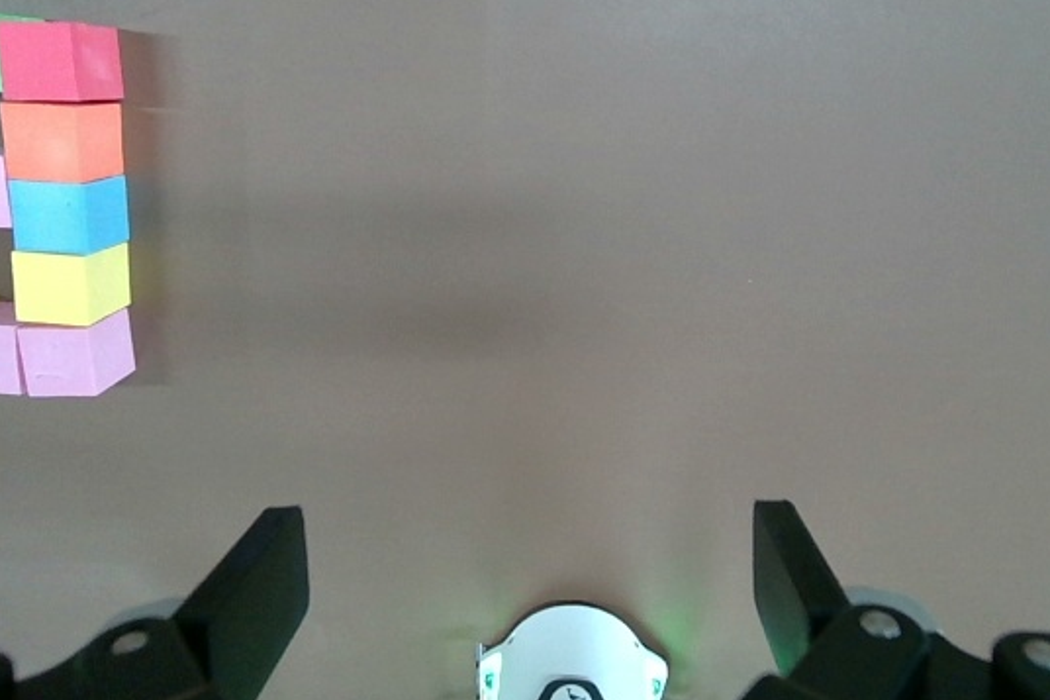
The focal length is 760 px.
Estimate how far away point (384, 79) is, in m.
0.645
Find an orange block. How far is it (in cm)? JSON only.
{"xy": [55, 140], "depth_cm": 60.0}
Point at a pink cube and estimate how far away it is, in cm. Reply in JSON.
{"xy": [69, 363], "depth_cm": 63.8}
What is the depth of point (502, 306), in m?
0.687
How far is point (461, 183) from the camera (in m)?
0.663
